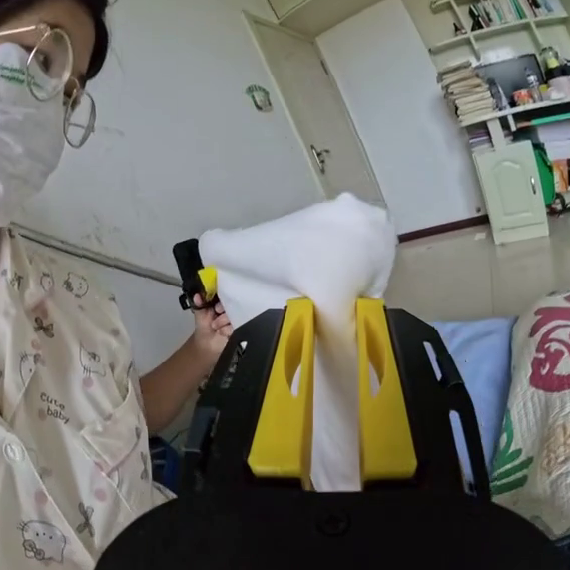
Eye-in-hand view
The point at (260, 453) has a depth from the camera of 62 millimetres.
When the point at (288, 475) and the point at (287, 548) are compared by camera distance, the farther is the point at (288, 475).
The range from the camera to the point at (246, 478) is 58 millimetres.
Weighing the point at (380, 468) against the point at (465, 71) for camera distance, the nearer is the point at (380, 468).
The distance of the point at (447, 480) from the point at (260, 453) is about 46 millimetres.
